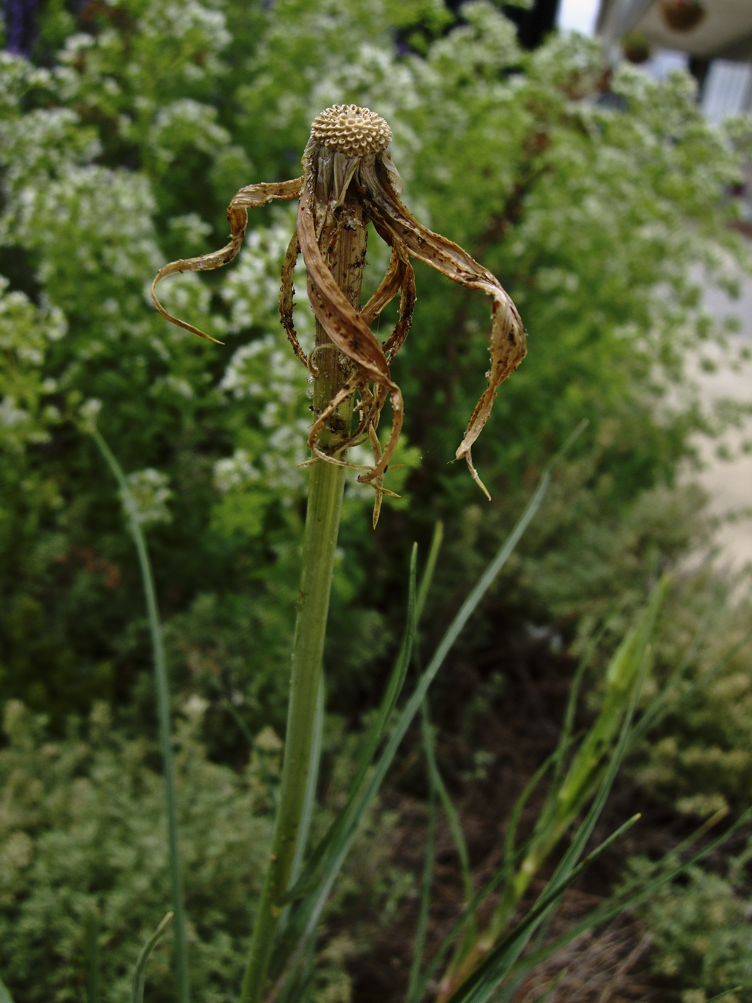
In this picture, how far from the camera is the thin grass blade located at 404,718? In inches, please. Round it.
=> 7 inches
